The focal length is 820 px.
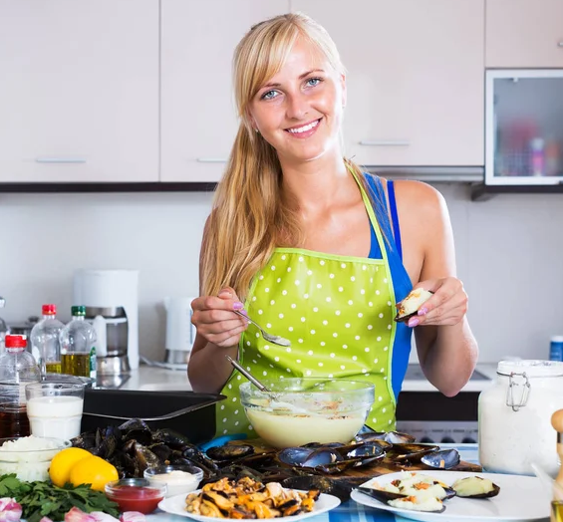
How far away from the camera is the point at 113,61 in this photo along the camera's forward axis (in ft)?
9.69

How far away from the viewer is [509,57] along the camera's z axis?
2.91 meters

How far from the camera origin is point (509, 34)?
9.53 feet

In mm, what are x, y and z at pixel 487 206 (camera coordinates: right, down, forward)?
(804, -212, 3200)

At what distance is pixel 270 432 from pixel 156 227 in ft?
6.79

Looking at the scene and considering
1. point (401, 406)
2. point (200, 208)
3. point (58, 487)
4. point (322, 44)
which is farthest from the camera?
point (200, 208)

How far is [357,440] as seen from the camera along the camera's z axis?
1251 mm

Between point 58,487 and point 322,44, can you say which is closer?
point 58,487

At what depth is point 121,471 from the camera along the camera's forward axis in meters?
1.12

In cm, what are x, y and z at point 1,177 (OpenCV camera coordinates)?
(-101, -30, 297)

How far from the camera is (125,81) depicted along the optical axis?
2954 millimetres

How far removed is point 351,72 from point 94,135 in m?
0.95

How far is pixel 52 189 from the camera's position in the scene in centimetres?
301

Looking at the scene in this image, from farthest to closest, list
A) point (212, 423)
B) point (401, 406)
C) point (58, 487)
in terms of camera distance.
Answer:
point (401, 406) > point (212, 423) > point (58, 487)

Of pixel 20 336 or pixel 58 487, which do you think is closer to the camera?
pixel 58 487

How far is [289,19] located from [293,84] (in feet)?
0.47

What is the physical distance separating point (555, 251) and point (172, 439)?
2.37 m

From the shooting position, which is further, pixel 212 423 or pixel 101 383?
pixel 101 383

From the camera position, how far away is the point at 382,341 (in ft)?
5.60

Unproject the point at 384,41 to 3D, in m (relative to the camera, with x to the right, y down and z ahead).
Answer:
(0.36, -0.78, 2.91)

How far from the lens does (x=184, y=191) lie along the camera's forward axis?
309 cm

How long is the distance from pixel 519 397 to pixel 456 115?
6.36ft

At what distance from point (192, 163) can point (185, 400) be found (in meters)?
1.68
